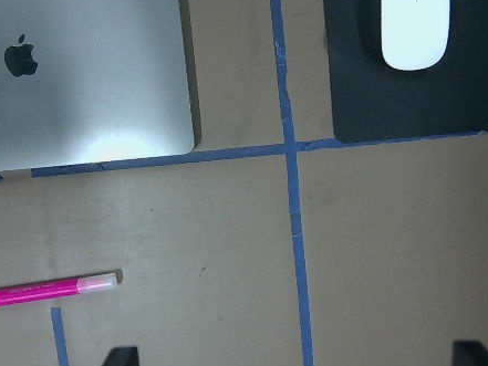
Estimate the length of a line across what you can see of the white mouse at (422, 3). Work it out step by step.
Actual span: about 5.9 cm
Edge pixels: (381, 3), (449, 3)
Span in the image = 449 - 381 = 68 px
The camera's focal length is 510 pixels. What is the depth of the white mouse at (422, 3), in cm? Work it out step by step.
Depth = focal length * actual span / span in the image = 510 * 5.9 / 68 = 44.2 cm
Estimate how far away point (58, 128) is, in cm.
48.6
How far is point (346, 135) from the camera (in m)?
0.48
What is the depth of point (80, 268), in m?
0.51
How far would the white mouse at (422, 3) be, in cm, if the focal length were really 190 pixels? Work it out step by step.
Depth = focal length * actual span / span in the image = 190 * 5.9 / 68 = 16.5 cm
